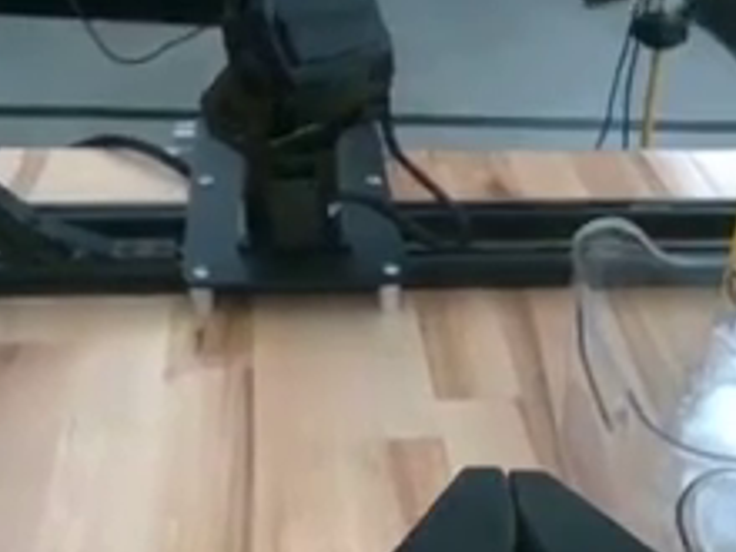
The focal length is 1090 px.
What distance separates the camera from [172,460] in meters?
0.514

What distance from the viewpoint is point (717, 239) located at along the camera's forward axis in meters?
0.686

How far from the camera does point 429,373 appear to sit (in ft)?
1.889

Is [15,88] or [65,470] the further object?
[15,88]

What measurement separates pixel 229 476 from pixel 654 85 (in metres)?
0.879

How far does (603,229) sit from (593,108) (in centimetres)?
235.1

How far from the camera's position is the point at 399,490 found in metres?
0.501

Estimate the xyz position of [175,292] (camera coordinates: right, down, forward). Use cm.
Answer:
(-11.0, 1.0, 63.0)

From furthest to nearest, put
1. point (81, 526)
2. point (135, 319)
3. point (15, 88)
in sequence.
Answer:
point (15, 88), point (135, 319), point (81, 526)

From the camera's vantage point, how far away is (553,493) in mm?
97

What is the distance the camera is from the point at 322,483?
0.502m

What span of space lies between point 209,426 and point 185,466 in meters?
0.029

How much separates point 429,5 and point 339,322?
303.5cm

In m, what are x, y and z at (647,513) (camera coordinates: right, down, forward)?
(0.128, 0.109, 0.486)

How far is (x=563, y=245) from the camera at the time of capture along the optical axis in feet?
2.184

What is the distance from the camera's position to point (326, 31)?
0.559 m

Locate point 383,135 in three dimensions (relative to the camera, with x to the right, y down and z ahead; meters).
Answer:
(0.010, -0.085, 0.668)

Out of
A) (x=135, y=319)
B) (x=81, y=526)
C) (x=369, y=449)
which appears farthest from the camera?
(x=135, y=319)

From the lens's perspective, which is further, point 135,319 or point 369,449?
point 135,319

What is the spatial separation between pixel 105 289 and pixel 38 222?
0.052m

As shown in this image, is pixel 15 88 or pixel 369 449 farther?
pixel 15 88

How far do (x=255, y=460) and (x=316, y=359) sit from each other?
84mm

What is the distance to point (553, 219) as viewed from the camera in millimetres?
685
